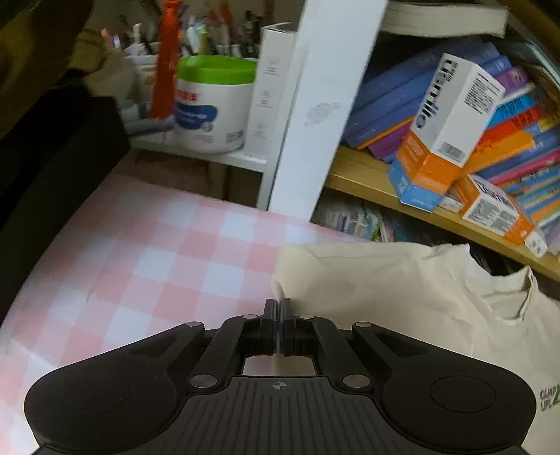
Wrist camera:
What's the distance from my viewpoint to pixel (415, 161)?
20.2 cm
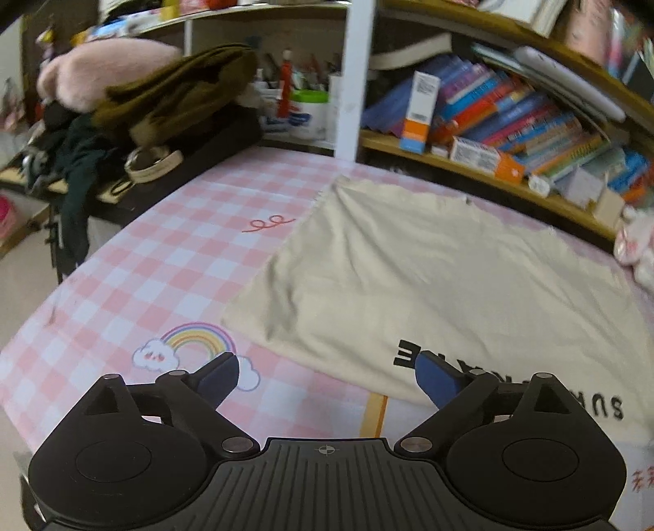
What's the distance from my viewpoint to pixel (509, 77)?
39.4 cm
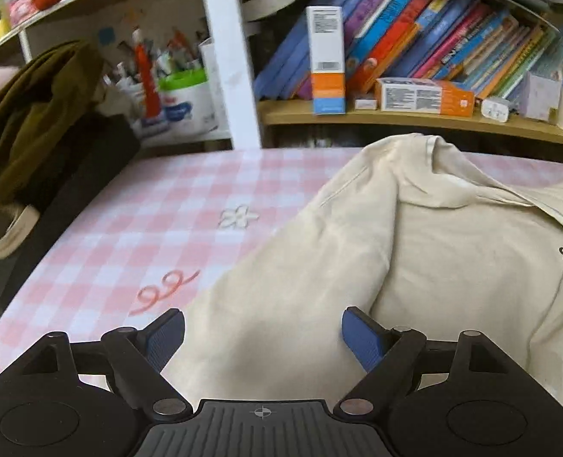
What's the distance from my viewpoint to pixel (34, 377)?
5.5 cm
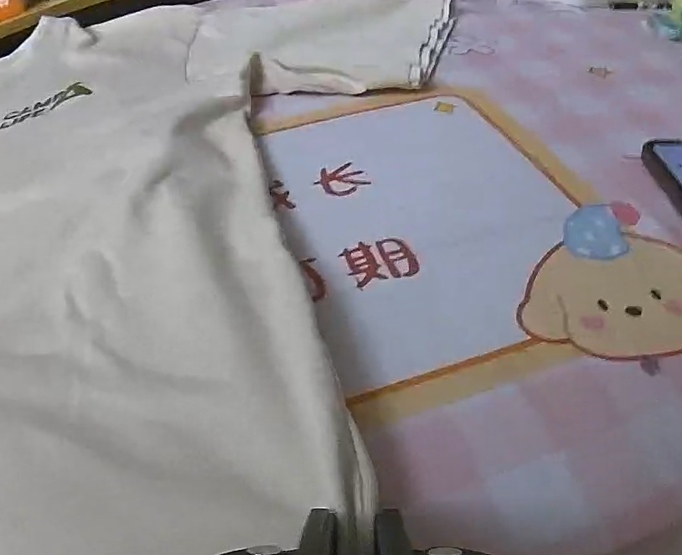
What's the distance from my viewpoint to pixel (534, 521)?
16.5 cm
